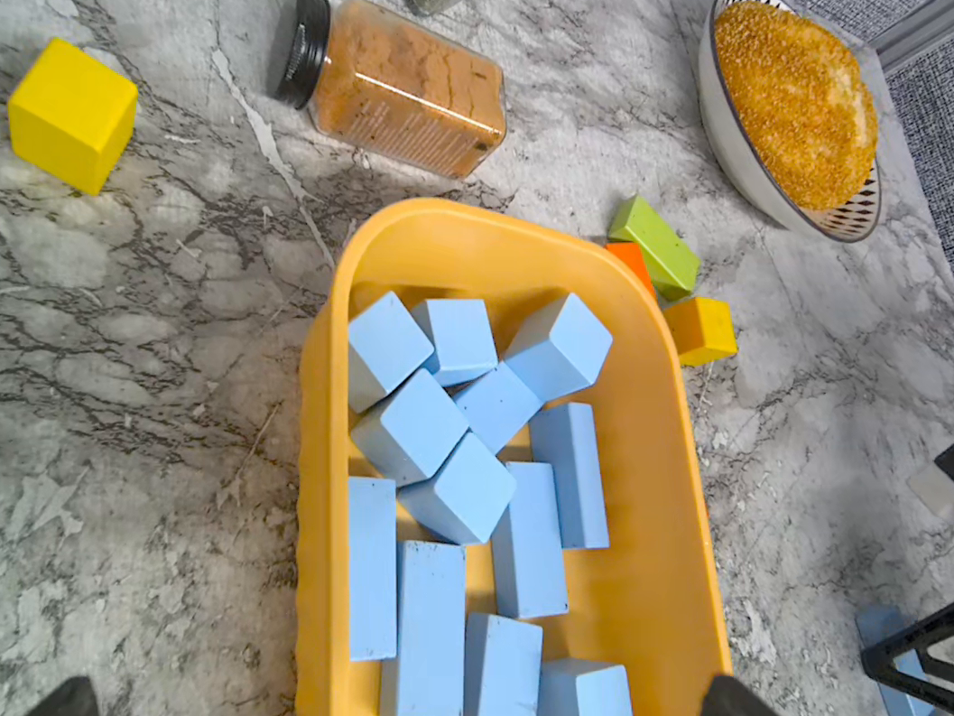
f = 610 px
Prompt: To switch this shot from landscape to portrait, suppose you rotate it a quarter turn to the left, counterclockwise. Would the yellow cube @ (71, 105) then sit below or above the long blue block @ (564, 428)?
Response: Below.

Prompt: If the robot pushed the yellow cube @ (71, 105) sideways toward the long blue block @ (564, 428), would it push to the right or left, as seen by the camera?
Response: Right.

